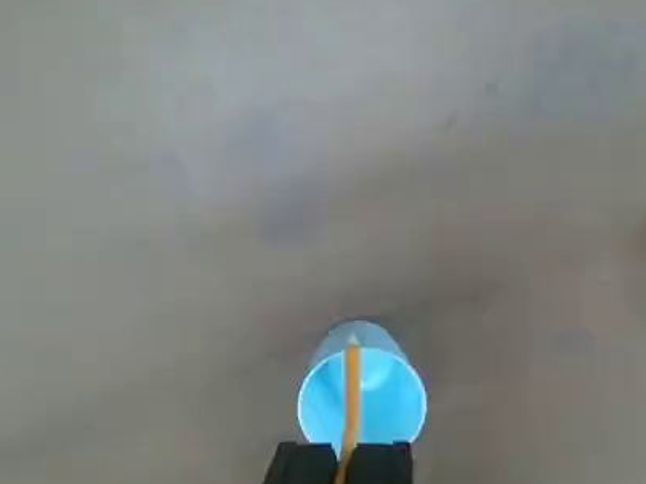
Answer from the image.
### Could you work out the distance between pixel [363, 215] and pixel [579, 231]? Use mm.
Somewhere around 152 mm.

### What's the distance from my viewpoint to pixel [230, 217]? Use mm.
Looks like 422 mm.

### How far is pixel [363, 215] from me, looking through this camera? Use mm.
421 mm from the camera.

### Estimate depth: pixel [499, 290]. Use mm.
Maybe 429 mm.

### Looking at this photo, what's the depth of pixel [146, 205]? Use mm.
Looks like 421 mm.

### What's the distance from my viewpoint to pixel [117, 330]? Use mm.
Somewhere near 438 mm.

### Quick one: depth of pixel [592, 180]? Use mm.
About 414 mm.

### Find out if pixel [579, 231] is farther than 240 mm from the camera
yes

